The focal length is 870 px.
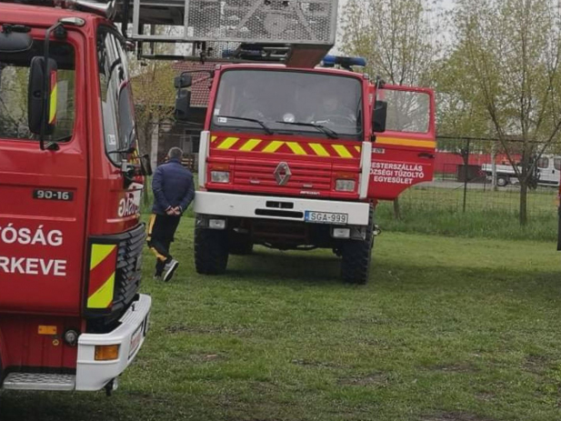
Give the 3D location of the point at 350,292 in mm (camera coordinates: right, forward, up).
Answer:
(890, 11148, -1041)

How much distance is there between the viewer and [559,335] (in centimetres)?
878

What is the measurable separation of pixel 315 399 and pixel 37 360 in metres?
2.07

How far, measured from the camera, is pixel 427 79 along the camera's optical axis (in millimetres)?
24560

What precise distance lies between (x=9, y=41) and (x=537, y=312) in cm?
730

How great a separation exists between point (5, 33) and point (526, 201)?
20.3m

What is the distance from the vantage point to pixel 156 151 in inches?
1303

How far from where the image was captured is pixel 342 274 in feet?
38.8

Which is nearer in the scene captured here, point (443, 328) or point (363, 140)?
point (443, 328)

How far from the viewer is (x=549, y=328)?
9.10 m

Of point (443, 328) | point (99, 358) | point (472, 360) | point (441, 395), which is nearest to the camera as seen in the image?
point (99, 358)

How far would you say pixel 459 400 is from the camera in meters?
6.18

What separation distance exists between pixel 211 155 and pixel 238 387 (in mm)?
5303

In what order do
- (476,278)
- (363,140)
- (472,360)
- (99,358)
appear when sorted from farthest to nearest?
1. (476,278)
2. (363,140)
3. (472,360)
4. (99,358)

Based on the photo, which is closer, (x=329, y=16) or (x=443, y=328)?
(x=329, y=16)

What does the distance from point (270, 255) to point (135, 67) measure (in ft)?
32.0

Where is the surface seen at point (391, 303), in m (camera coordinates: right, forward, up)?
(1.31, 10.34, -1.09)

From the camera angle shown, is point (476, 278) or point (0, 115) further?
point (476, 278)

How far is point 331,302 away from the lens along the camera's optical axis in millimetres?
10203

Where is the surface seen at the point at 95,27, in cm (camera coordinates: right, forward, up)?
(-105, 493, 103)

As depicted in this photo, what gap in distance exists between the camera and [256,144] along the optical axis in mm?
11122

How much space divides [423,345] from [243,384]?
223cm

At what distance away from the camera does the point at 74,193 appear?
4768 mm
